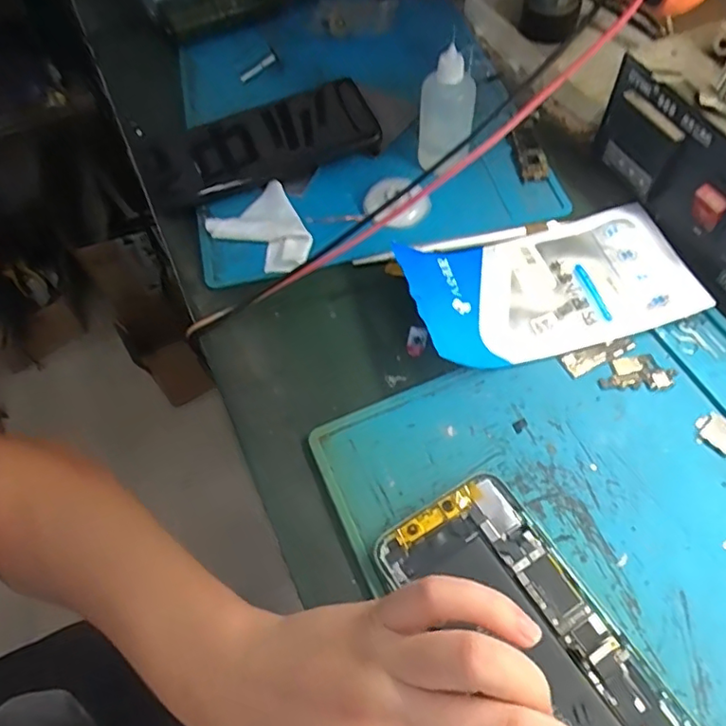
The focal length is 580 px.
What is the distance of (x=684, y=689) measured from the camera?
247mm

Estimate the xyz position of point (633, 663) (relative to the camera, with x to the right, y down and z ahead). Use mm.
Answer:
(114, 127, 247)

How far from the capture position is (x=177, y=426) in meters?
1.24

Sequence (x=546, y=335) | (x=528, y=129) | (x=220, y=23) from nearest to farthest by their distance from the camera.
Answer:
1. (x=546, y=335)
2. (x=528, y=129)
3. (x=220, y=23)

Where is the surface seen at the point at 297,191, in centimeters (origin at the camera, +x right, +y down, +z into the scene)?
(-4.6, -12.1, 41.2)

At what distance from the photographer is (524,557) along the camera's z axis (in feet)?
0.90

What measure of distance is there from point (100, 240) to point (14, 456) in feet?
3.10

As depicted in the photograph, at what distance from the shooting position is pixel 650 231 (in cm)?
36.7

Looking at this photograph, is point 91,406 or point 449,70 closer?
point 449,70

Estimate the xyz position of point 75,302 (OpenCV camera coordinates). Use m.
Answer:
(-0.598, -0.125, 1.215)

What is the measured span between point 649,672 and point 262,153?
0.46 meters

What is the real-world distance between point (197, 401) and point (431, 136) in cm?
93.7

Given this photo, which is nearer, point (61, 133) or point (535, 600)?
point (535, 600)

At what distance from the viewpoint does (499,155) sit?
1.362 feet

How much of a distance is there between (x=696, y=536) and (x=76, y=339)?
1204 mm

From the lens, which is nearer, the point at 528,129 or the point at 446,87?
the point at 446,87

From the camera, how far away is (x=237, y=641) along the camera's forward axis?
26.2 centimetres

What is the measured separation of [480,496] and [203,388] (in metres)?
0.97

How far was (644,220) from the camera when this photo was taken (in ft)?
1.22

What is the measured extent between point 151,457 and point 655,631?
1167mm

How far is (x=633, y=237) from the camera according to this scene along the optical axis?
0.37 metres

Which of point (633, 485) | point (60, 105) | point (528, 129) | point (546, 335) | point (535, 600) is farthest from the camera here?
point (60, 105)

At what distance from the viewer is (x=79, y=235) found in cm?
115.7
